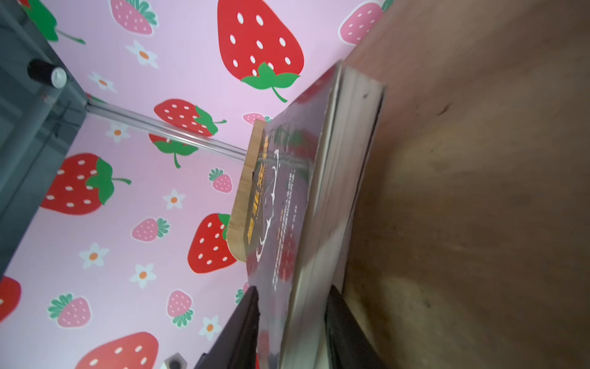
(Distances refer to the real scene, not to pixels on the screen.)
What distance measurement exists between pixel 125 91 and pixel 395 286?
0.75m

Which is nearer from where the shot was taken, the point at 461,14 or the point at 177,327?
the point at 461,14

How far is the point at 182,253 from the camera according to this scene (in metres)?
0.64

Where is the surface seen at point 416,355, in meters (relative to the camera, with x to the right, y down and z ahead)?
(0.041, 0.054, 0.068)

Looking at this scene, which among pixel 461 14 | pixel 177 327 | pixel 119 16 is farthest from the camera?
pixel 177 327

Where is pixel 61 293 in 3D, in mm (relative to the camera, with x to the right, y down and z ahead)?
(-587, 269, 525)

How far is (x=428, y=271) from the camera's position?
7.1 cm

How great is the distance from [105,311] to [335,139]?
773mm

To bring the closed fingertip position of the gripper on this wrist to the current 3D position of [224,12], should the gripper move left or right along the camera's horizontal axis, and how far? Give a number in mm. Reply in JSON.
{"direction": "left", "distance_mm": 109}

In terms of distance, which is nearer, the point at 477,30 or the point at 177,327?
the point at 477,30

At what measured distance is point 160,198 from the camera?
0.65 metres

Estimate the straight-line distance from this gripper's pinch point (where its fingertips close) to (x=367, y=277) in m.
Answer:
0.04

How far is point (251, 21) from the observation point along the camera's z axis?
13.50 inches

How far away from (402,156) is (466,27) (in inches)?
1.96

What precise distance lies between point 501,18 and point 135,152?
820mm

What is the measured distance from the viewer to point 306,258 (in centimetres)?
8.0

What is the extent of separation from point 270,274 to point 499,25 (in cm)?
13.5

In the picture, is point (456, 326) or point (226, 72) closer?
point (456, 326)

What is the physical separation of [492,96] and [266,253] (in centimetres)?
12.8

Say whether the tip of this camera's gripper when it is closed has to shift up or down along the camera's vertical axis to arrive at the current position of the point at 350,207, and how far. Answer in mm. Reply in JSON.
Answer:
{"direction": "up", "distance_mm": 41}

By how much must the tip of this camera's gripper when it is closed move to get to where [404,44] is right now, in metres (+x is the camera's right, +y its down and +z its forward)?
(0.062, -0.119, 0.017)

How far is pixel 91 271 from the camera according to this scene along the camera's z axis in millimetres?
555

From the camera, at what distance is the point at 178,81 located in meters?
0.50

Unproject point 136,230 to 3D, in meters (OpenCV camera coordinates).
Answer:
(-0.459, 0.139, 0.612)

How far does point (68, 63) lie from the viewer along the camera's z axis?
0.51 metres

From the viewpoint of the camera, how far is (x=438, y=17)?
0.307ft

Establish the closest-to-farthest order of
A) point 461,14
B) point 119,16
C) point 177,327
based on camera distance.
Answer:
point 461,14, point 119,16, point 177,327
